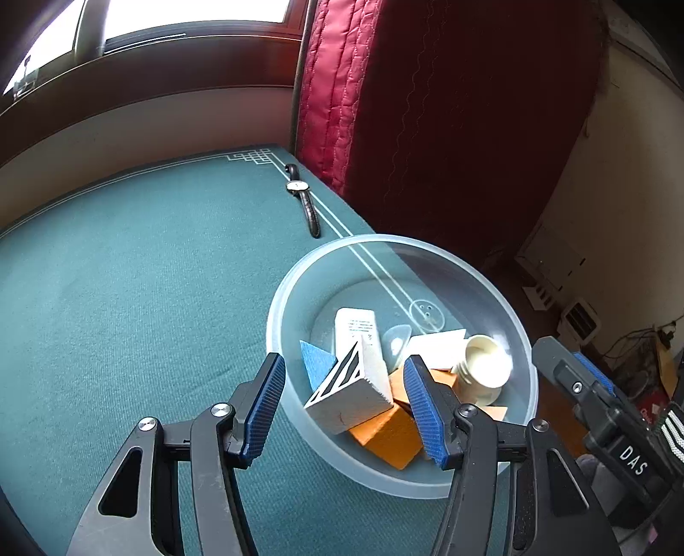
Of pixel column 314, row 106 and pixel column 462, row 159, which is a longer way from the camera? Pixel column 462, row 159
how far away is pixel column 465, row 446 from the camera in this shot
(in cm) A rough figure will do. Approximately 6 centimeters
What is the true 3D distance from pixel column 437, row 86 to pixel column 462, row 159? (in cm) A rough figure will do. Approximately 17 centimeters
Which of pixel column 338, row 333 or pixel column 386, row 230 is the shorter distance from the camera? Pixel column 338, row 333
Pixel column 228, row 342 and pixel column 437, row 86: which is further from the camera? Pixel column 437, row 86
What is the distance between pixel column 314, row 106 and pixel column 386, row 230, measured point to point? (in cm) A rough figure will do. Approximately 24 centimeters
